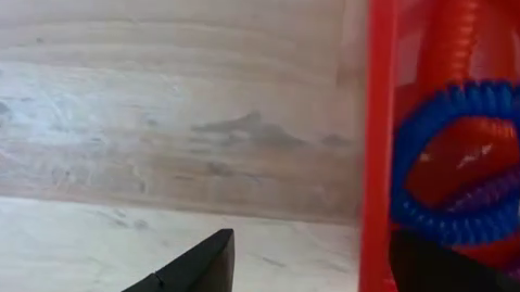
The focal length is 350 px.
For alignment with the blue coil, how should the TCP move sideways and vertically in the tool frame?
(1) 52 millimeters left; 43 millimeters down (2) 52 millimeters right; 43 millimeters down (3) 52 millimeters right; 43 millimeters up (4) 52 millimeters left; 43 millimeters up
(3) 52 millimeters right; 43 millimeters up
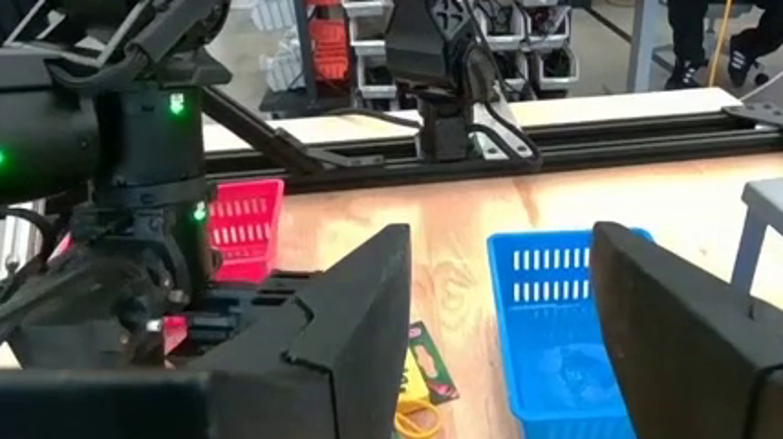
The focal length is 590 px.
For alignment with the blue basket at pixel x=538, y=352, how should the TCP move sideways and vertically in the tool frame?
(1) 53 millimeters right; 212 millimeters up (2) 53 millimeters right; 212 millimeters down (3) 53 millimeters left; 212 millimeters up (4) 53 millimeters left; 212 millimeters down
(2) 53 millimeters right; 212 millimeters down
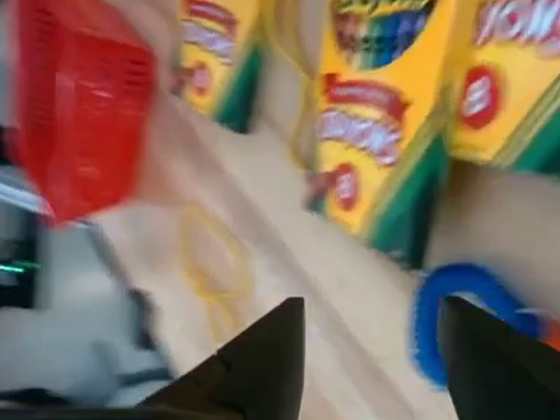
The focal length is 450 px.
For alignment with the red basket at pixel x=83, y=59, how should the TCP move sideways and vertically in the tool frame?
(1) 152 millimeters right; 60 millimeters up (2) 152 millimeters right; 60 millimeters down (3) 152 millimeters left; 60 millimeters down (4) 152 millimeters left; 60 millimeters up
(4) 152 millimeters left; 60 millimeters up
